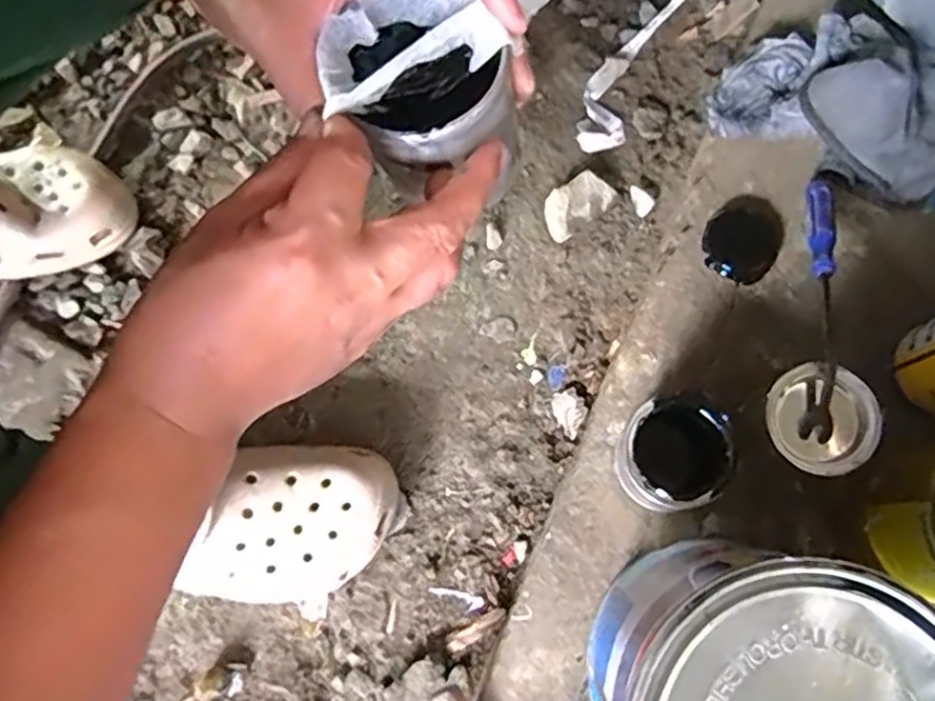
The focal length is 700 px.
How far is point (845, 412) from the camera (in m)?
0.454
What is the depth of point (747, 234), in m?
0.553
